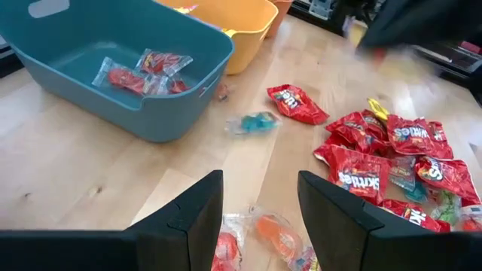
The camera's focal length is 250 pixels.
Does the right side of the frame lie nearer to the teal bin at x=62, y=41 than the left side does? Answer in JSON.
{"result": "no"}
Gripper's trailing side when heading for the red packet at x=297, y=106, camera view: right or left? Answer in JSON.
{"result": "left"}
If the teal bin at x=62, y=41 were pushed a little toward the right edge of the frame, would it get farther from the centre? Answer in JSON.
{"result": "no"}
